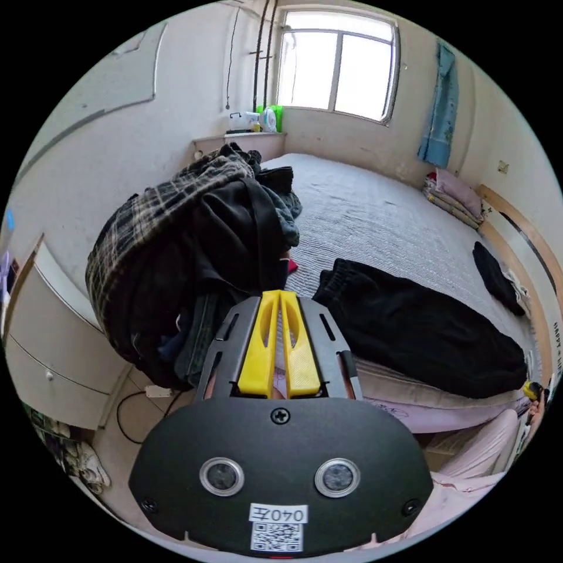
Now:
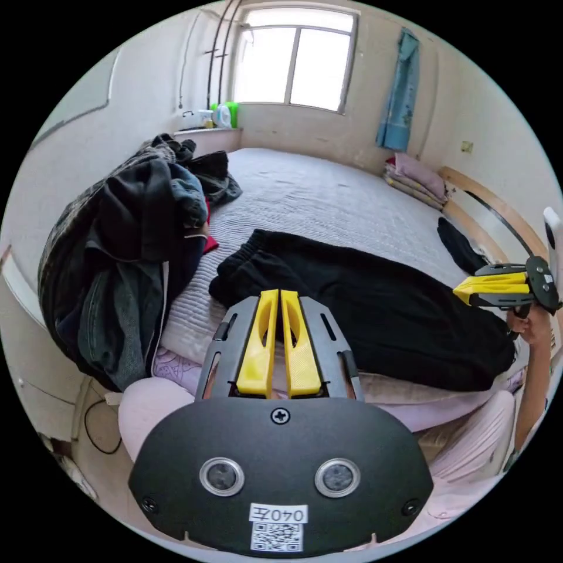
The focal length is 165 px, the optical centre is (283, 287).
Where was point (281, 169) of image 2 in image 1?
[330, 182]
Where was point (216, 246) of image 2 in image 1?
[295, 268]
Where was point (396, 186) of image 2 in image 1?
[435, 202]
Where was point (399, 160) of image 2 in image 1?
[440, 177]
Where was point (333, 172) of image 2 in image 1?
[378, 186]
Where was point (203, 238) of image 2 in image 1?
[287, 262]
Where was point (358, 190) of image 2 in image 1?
[403, 208]
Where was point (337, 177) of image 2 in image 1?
[382, 192]
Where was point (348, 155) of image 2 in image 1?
[390, 166]
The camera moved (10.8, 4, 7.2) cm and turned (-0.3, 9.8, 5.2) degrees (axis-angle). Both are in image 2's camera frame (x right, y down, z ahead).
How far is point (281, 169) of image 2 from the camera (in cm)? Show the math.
In image 1: (330, 182)
Lens distortion: too large to triangulate
Depth by eye ≈ 97.8 cm
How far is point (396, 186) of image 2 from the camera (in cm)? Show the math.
In image 1: (435, 202)
Lens distortion: too large to triangulate
Depth by eye ≈ 134.3 cm
